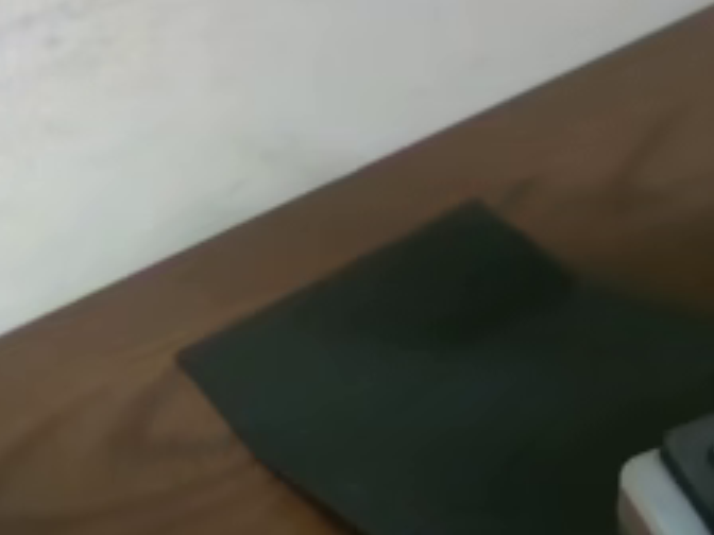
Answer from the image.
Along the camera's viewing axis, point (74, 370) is 52.1 centimetres out.
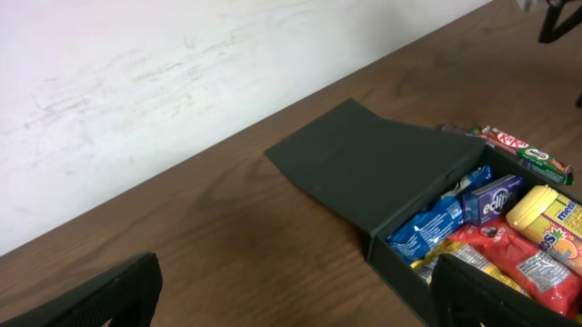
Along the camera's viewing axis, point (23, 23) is 31.6 centimetres out.
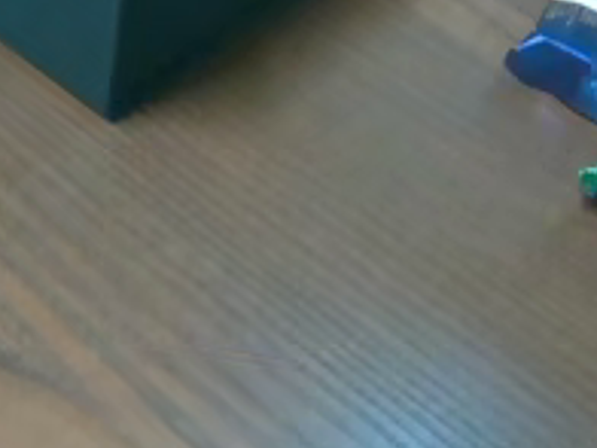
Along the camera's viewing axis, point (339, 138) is 29.7 centimetres out.
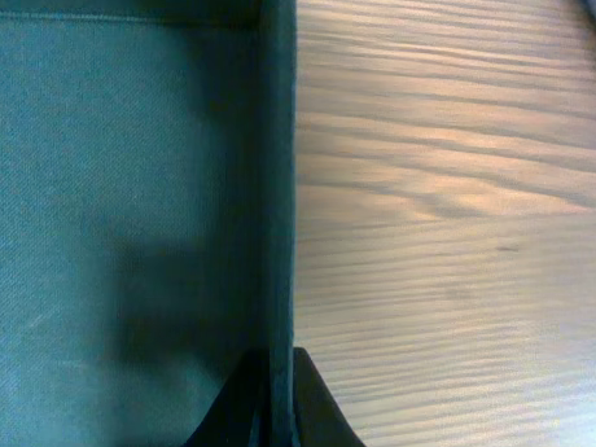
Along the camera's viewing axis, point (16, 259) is 12.8 centimetres out.
